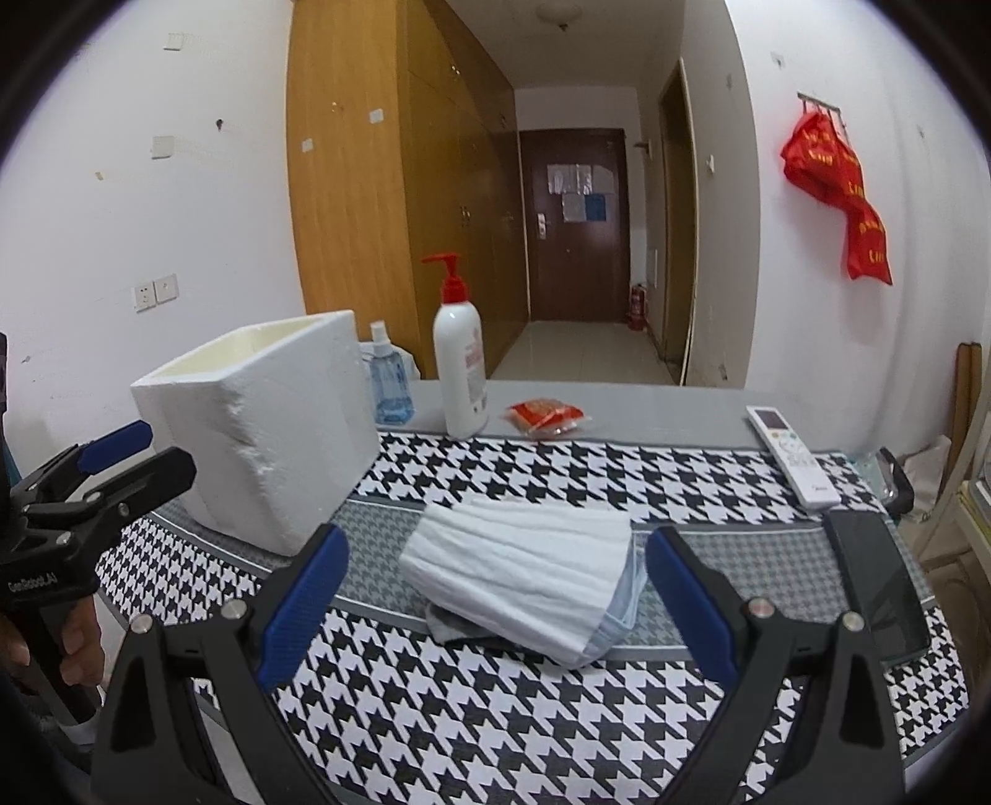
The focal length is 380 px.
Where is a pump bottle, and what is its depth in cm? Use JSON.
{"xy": [458, 366], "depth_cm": 38.1}
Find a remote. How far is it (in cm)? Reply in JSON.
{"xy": [790, 455], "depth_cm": 30.1}
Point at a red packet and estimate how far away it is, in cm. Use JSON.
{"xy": [545, 418], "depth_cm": 39.9}
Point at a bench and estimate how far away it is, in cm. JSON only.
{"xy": [651, 396], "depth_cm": 48.1}
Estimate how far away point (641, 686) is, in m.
0.164
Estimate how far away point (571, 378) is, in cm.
248.2
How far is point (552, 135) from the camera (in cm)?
290.5
